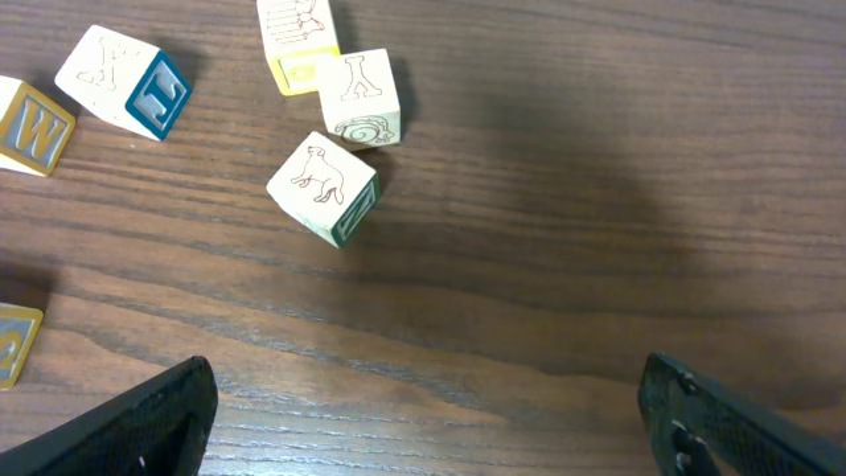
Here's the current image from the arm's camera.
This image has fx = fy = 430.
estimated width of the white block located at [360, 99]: 1.2 inches
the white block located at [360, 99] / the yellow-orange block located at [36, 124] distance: 5.3 inches
